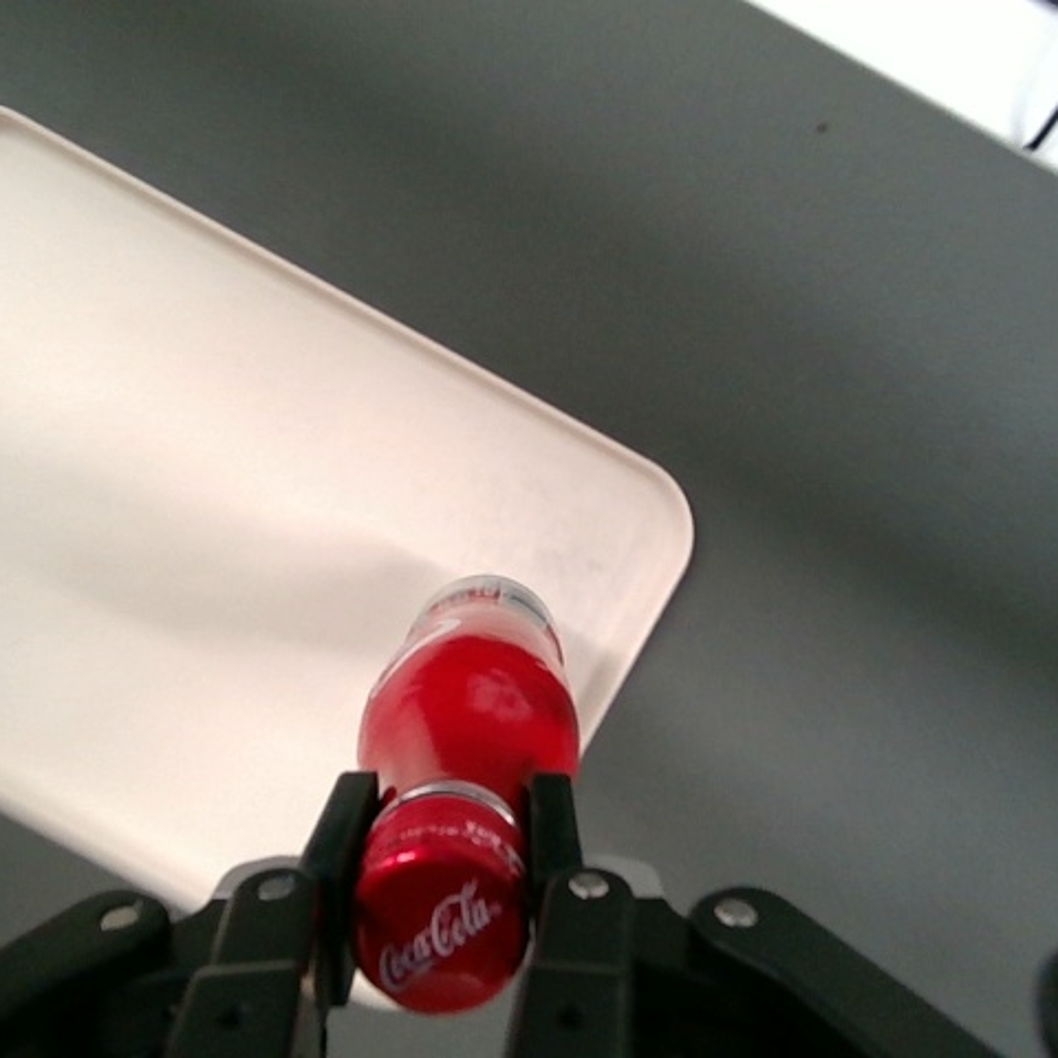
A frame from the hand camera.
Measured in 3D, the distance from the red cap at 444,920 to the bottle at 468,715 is 0.047 metres.
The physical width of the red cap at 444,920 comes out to 0.023 metres.
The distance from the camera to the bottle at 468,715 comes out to 0.157 metres.
